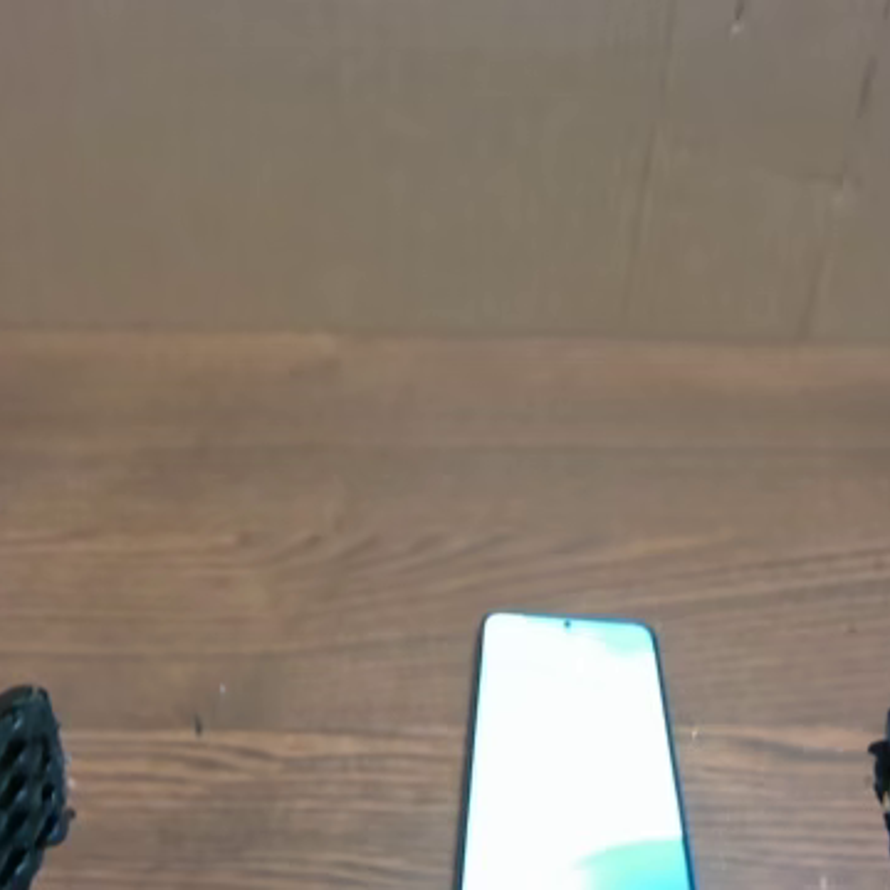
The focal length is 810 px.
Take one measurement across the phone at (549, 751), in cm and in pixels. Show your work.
Physical span: about 7.6 cm
Edge pixels: (468, 751), (673, 751)
Apparent span = 673 - 468 = 205 px
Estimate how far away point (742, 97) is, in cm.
55.1
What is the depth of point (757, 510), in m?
0.438
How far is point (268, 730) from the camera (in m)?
0.307
